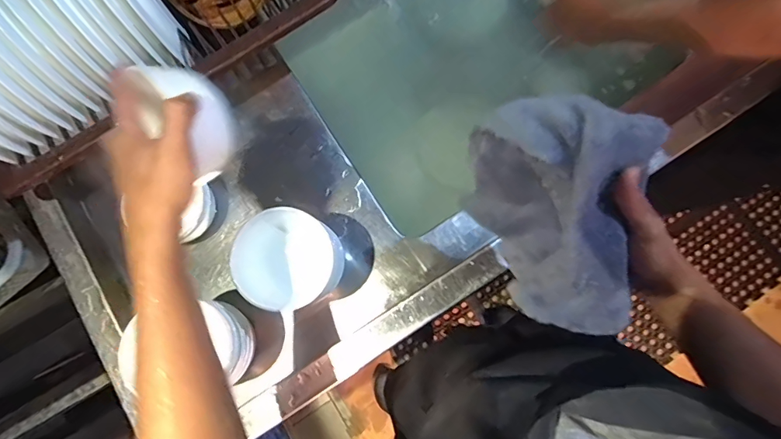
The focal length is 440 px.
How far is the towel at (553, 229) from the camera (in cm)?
35.0
